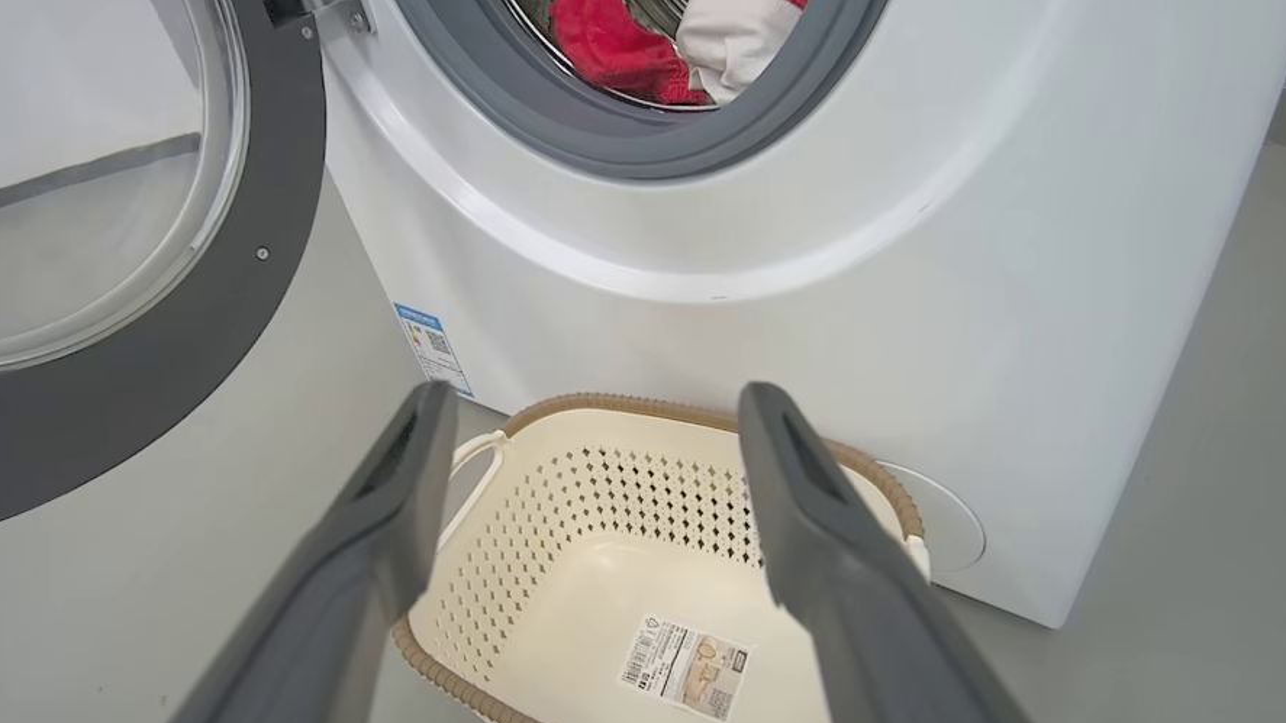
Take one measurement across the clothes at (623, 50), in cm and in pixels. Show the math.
True size: about 5.1 cm
Edge pixels: (590, 82), (647, 28)
Size in pixels = sqrt((647 - 590)^2 + (82 - 28)^2) = 79 px
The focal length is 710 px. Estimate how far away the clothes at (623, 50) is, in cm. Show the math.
Distance = focal length * true size / size in pixels = 710 * 5.1 / 79 = 45.8 cm
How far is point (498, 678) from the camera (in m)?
0.496
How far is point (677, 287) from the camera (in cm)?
45.3
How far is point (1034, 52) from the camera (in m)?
0.263
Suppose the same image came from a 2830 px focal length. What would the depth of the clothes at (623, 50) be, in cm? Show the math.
Distance = focal length * true size / size in pixels = 2830 * 5.1 / 79 = 182.7 cm
